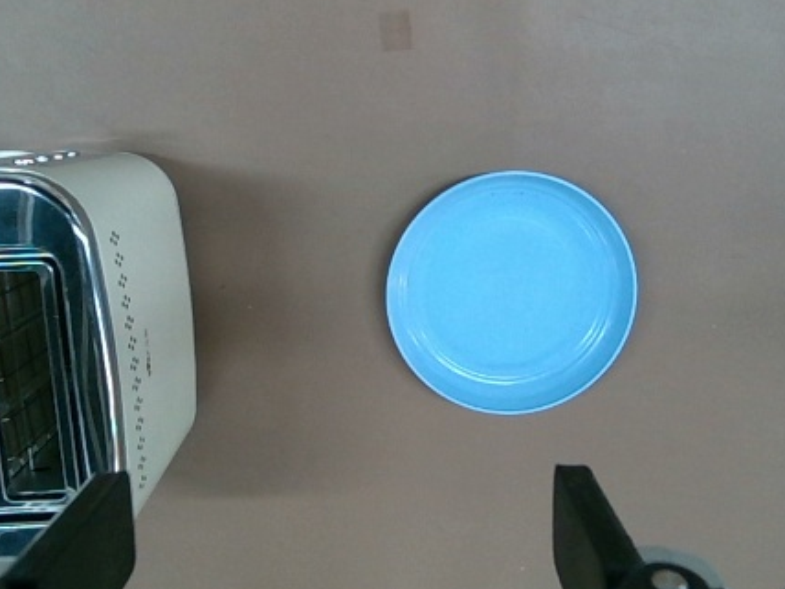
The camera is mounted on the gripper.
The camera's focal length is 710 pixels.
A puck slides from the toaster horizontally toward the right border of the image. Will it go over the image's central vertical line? yes
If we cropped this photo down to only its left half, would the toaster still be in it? yes
